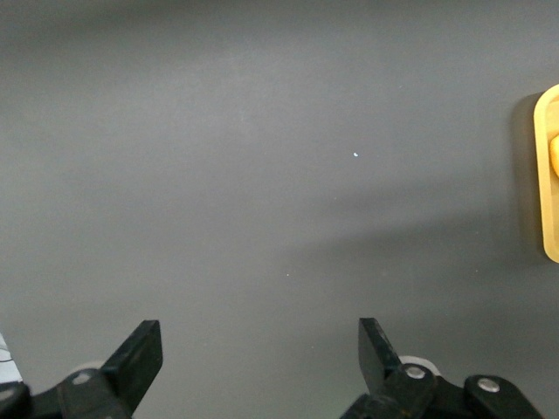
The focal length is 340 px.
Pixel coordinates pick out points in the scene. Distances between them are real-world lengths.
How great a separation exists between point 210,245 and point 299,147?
21.8 cm

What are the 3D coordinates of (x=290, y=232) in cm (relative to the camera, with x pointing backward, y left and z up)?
(-54.7, -1.3, -3.1)

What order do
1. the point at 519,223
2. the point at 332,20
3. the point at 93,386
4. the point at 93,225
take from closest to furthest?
the point at 93,386
the point at 332,20
the point at 519,223
the point at 93,225

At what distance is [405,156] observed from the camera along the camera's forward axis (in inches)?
19.94

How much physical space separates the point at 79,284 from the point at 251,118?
42.4 centimetres

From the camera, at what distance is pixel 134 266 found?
58.4 cm

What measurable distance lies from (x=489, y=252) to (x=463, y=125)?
0.204 meters

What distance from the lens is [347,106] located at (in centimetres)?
49.7

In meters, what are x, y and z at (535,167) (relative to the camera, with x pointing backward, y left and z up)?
(-0.494, -0.373, 0.068)

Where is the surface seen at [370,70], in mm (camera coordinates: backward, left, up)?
(-483, -127, 205)

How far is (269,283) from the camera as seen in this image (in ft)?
1.870

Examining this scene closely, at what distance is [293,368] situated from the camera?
0.603m

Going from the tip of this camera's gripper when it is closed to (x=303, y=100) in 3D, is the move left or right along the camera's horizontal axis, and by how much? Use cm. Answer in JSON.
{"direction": "right", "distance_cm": 4.2}

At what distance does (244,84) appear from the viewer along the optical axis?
50.1cm

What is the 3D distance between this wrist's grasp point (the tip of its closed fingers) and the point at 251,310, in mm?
435

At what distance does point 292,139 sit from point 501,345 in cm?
48.8

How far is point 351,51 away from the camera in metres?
0.480

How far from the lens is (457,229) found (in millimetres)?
524

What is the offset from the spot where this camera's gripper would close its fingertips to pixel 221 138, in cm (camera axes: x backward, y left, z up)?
(-35.8, 8.3, 17.8)

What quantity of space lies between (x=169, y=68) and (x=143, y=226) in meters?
0.255

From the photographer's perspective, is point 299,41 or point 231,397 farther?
point 231,397

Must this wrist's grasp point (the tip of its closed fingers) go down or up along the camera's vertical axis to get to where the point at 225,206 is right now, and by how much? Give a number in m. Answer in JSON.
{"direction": "up", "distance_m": 0.073}

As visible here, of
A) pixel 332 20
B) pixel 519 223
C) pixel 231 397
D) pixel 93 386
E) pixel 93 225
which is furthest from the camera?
pixel 231 397

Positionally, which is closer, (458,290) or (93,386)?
(93,386)

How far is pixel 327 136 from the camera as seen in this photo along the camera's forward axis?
1.670ft

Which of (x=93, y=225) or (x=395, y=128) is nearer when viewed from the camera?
(x=395, y=128)

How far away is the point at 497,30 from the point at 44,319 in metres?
0.879
